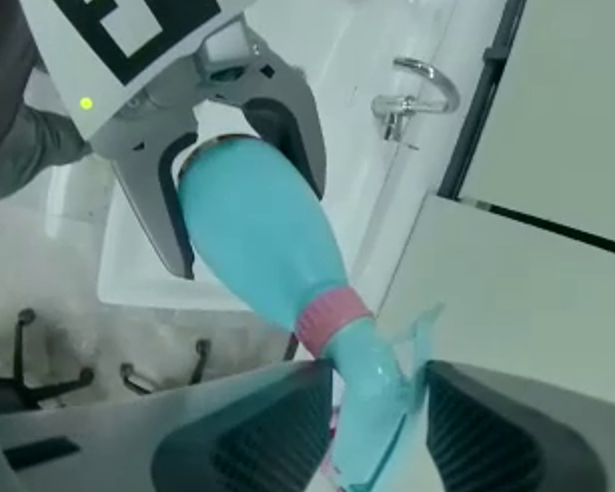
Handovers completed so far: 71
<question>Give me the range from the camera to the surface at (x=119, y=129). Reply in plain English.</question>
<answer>Depth: 6 inches.</answer>
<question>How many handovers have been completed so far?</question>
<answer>71 handovers.</answer>
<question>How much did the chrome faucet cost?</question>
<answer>Can't tell from the photo.</answer>
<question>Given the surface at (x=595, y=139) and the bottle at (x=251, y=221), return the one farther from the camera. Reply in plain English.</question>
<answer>the surface at (x=595, y=139)</answer>
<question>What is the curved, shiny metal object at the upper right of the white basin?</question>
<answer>A faucet.</answer>
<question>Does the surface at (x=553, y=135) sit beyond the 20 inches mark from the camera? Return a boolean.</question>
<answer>true</answer>
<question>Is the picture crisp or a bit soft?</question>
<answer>The picture is a bit soft, with fine details blurred.</answer>
